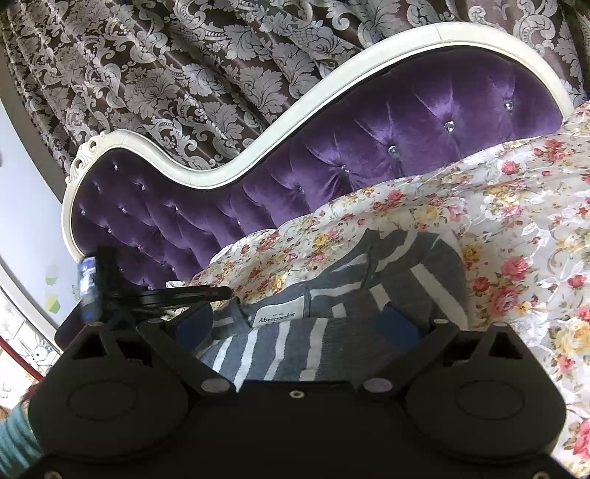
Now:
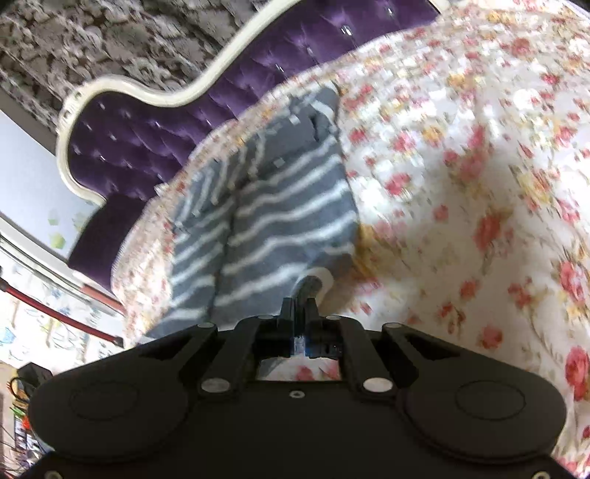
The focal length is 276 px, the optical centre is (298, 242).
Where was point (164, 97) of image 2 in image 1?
[188, 174]
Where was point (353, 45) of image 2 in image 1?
[457, 155]
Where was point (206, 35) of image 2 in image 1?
[248, 102]
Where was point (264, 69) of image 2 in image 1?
[323, 167]
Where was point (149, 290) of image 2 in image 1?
hidden
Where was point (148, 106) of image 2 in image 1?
[168, 180]
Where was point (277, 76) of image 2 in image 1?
[341, 182]
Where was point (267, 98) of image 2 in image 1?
[324, 214]
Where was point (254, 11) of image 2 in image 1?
[319, 79]
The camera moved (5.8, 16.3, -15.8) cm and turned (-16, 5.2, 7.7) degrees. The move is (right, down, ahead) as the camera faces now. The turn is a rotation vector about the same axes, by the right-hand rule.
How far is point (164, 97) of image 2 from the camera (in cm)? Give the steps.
In image 1: (188, 174)
Lens distortion: too large to triangulate
Depth by eye: about 69.7 cm
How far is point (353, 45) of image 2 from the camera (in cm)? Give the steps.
In image 1: (457, 155)
Lens distortion: too large to triangulate
Depth by eye: about 45.6 cm
